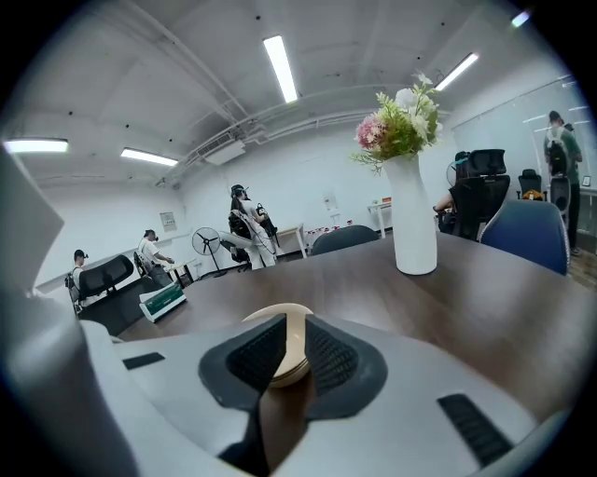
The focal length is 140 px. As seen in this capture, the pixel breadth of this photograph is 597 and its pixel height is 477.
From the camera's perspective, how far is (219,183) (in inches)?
125.36

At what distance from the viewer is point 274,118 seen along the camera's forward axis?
238.6 cm

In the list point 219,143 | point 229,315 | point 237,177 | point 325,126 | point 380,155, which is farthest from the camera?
point 237,177

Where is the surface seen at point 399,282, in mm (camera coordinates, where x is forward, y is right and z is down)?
(238, 198, 76)

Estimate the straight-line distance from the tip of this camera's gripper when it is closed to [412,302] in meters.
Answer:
0.207

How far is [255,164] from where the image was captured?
299.5 cm

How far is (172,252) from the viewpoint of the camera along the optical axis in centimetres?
293.2

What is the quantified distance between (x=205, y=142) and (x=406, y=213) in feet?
10.766

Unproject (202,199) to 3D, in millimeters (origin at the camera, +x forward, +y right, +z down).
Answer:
(3327, -2616, -1213)

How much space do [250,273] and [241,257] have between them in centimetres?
272.6

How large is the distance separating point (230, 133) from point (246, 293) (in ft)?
10.253

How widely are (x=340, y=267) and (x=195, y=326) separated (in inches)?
16.41

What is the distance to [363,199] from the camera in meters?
2.804

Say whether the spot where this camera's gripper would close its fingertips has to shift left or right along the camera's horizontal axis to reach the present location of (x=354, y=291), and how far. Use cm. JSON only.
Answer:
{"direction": "right", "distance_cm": 12.1}

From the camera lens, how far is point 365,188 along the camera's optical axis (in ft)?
9.061

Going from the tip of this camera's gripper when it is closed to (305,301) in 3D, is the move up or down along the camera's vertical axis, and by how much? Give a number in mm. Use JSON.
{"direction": "down", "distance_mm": 68}

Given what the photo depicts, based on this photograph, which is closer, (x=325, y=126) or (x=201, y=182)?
(x=325, y=126)

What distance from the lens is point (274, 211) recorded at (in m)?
3.162

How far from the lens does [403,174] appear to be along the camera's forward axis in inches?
8.03

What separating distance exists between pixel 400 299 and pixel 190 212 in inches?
186.38

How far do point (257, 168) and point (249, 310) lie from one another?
135.30 inches

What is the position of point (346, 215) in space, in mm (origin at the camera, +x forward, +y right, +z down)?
(2919, 1029, -614)

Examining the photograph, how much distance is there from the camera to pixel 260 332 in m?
0.075

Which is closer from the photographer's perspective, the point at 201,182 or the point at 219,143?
the point at 219,143

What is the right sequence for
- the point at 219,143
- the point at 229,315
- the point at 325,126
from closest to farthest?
1. the point at 229,315
2. the point at 219,143
3. the point at 325,126

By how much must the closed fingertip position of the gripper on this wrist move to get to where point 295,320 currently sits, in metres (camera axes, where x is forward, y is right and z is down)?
(0.069, 0.002, 0.050)

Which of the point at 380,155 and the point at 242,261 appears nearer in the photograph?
the point at 380,155
